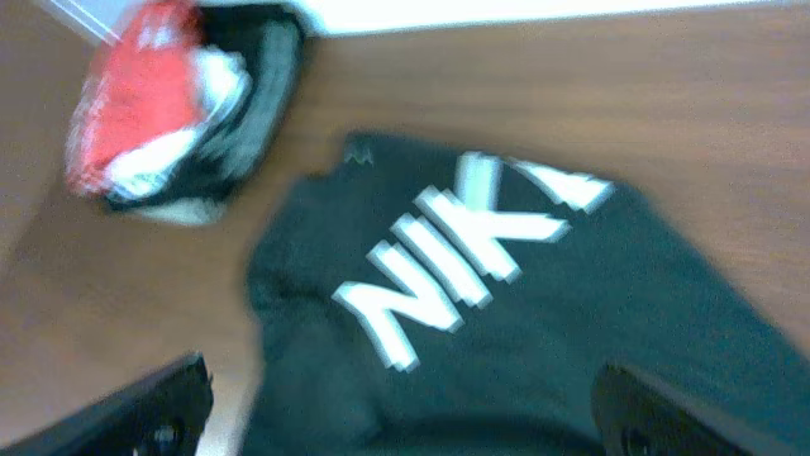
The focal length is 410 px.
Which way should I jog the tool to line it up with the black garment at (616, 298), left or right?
right
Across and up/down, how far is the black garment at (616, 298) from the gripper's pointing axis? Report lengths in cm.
right by 15 / down by 9
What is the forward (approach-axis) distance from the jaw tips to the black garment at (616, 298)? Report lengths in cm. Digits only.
17
